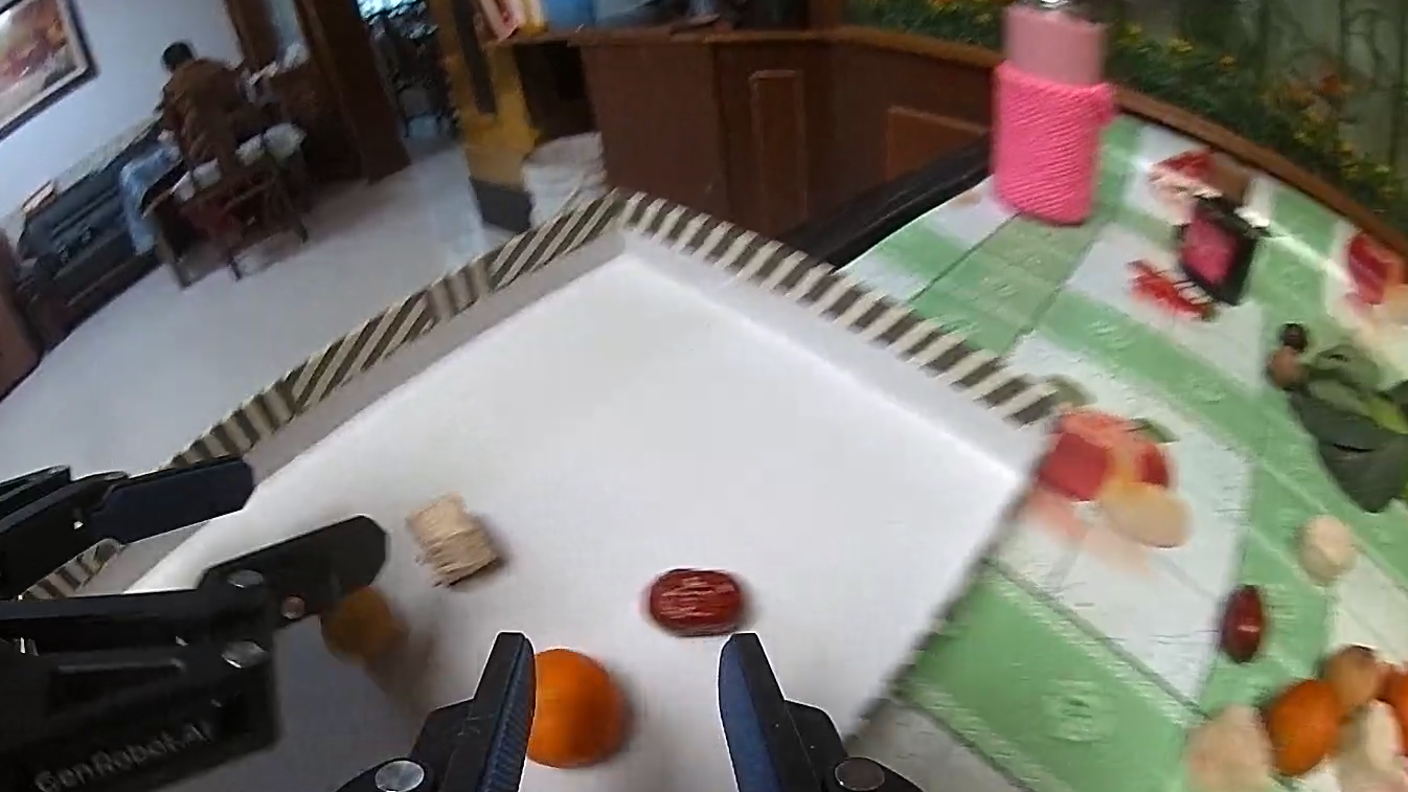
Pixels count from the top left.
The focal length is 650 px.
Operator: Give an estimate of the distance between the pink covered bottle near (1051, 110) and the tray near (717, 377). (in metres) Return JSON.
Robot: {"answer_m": 0.300}
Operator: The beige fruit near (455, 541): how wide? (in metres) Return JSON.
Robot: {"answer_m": 0.021}
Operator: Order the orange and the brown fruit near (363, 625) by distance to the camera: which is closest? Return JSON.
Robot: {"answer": "orange"}
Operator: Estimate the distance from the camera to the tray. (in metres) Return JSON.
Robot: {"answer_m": 0.252}
